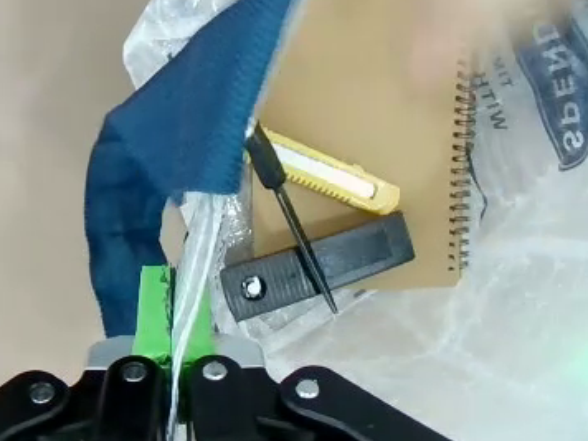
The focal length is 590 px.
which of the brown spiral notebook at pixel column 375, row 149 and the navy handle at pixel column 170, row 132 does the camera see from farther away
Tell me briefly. It's the brown spiral notebook.
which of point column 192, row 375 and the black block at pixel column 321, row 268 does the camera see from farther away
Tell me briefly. It's the black block at pixel column 321, row 268.
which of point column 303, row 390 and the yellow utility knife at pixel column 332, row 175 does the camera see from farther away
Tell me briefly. It's the yellow utility knife at pixel column 332, row 175.
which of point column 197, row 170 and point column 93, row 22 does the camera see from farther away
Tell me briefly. It's point column 93, row 22.
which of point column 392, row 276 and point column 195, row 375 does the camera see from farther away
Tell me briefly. It's point column 392, row 276.
